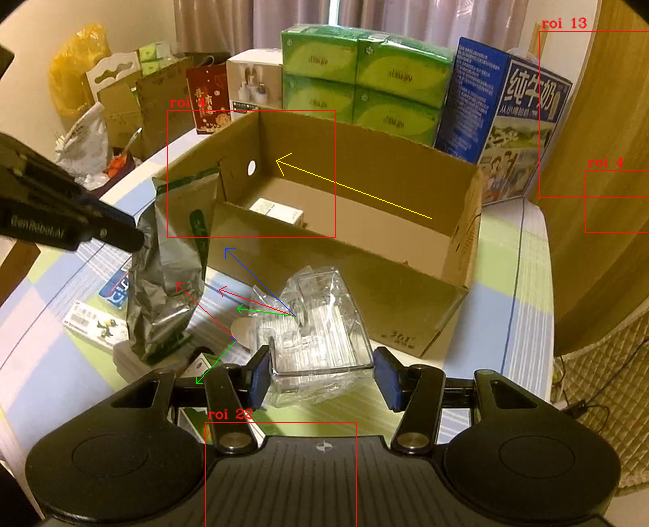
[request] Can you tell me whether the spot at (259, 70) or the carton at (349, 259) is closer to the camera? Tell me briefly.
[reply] The carton at (349, 259) is in front.
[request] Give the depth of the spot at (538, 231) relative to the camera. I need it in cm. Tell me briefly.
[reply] About 43.5cm from the camera.
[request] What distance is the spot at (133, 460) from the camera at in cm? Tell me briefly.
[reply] Maybe 4.3cm.
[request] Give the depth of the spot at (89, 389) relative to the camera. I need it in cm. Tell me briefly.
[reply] It's 24.8cm away.
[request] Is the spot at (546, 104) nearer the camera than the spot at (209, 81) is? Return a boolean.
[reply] True
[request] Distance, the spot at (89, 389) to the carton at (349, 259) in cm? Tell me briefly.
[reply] roughly 31.7cm
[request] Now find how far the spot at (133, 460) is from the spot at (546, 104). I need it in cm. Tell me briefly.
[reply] It comes to 54.4cm.
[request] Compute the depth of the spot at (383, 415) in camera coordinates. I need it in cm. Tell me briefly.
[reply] That's 26.4cm.
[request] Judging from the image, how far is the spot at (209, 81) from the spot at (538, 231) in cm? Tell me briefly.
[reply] 66.4cm
